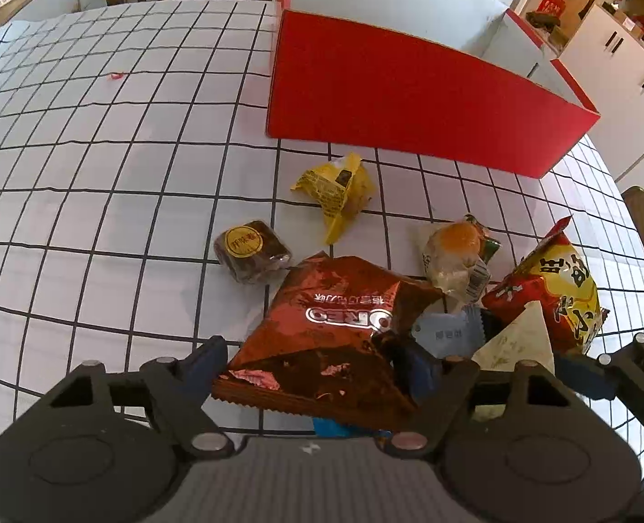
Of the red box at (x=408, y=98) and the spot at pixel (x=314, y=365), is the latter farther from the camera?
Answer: nope
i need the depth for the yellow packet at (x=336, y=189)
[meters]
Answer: 0.190 meters
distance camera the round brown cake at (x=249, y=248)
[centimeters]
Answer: 17.3 centimeters
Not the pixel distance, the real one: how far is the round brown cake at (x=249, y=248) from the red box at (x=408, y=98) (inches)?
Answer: 5.8 inches
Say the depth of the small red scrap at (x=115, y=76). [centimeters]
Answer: 24.7 centimeters
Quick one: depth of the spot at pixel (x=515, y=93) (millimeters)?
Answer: 192 millimeters
